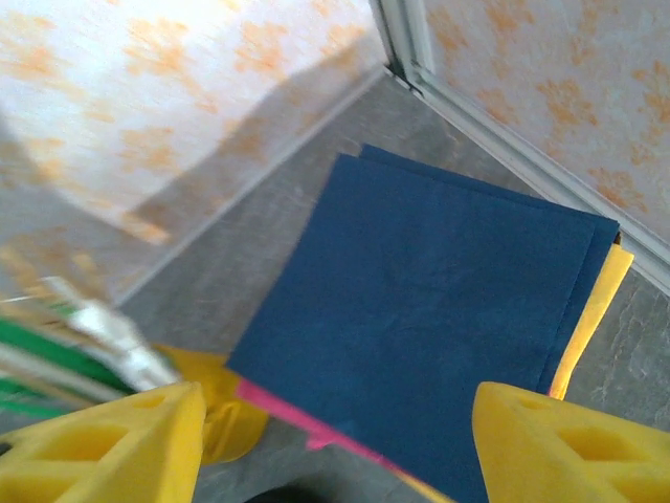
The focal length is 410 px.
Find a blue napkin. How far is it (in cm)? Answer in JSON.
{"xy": [424, 287], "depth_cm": 29.0}
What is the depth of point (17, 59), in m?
0.283
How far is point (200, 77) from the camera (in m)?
0.369
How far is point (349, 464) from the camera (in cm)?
32.8
